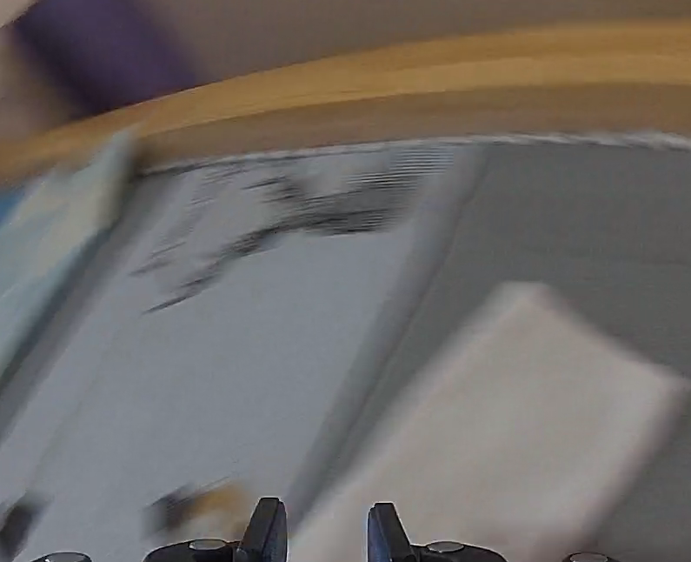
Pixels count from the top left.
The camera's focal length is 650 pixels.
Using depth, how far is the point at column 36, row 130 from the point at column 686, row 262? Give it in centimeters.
128.2

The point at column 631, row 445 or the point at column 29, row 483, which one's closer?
point at column 631, row 445

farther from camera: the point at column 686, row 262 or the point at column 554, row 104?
point at column 554, row 104

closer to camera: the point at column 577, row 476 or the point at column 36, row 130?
point at column 577, row 476

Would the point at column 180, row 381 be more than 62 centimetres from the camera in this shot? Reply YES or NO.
NO

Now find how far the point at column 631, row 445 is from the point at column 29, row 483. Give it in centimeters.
40.4

